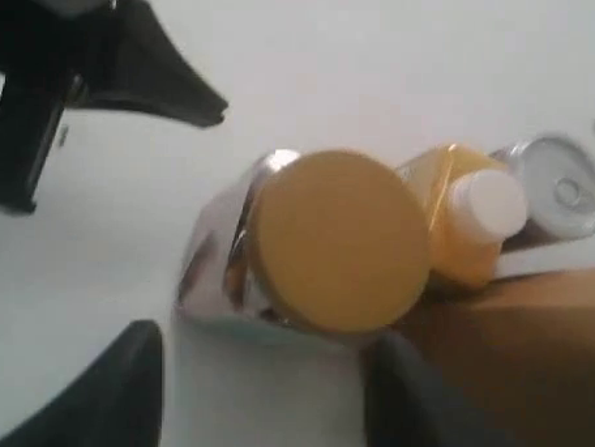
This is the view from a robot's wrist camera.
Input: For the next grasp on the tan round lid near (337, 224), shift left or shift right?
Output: right
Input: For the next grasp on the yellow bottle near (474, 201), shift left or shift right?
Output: right
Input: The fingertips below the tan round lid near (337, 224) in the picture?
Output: yes
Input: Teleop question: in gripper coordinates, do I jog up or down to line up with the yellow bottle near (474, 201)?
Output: down
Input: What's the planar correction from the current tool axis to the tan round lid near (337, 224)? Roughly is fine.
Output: 3 cm to the right / 4 cm down
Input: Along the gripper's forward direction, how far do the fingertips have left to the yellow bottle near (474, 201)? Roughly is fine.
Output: 22 cm
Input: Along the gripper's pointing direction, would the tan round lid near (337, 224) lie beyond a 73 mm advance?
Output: yes
